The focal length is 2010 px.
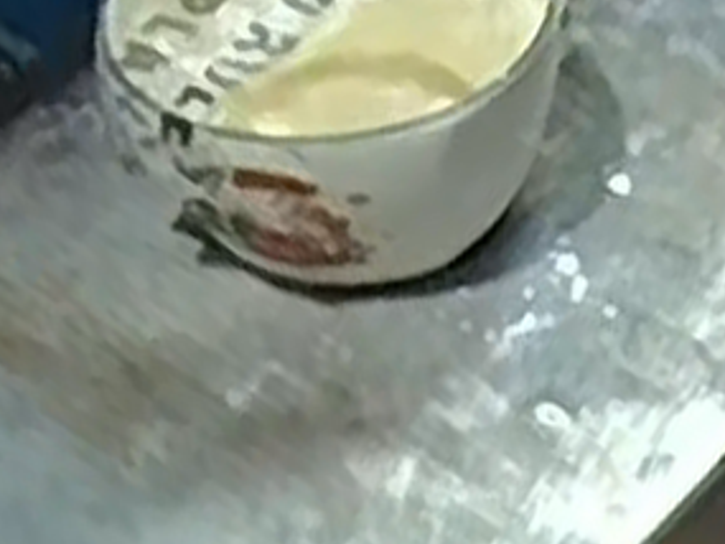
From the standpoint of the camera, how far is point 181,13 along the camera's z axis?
486 mm

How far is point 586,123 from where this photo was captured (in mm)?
531

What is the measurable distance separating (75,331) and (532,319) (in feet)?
0.366

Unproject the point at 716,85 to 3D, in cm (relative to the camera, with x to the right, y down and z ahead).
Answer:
(9.5, -5.1, 53.5)

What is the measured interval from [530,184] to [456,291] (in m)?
0.042

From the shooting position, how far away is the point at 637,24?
559 millimetres

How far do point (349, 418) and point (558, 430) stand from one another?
0.049m

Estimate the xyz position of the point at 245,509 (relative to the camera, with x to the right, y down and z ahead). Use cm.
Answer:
(-2.6, 5.3, 45.2)

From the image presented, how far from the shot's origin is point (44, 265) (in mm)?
518

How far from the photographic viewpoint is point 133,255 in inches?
20.30

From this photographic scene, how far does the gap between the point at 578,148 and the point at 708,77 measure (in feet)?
0.147

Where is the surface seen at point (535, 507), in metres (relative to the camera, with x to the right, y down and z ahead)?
(0.038, 0.052, 0.442)

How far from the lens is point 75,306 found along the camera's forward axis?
0.507 metres

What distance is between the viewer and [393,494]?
0.450m

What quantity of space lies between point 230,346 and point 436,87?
0.306 feet

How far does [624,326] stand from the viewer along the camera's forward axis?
0.476 metres

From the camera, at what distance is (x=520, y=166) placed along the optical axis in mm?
496

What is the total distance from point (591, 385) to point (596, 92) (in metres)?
0.108
